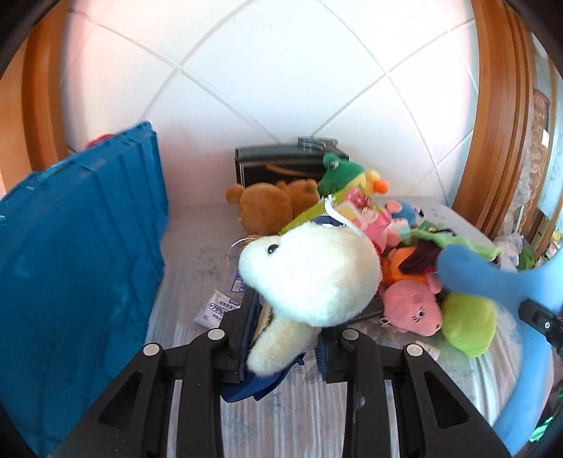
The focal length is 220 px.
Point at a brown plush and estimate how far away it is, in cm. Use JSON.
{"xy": [302, 191], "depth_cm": 43.5}
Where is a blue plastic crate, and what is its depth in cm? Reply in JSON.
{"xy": [102, 260], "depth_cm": 17.4}
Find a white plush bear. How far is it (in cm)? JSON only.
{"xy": [317, 276], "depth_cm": 6.7}
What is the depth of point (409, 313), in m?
0.279
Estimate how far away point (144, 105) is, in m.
0.415
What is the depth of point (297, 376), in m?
0.277
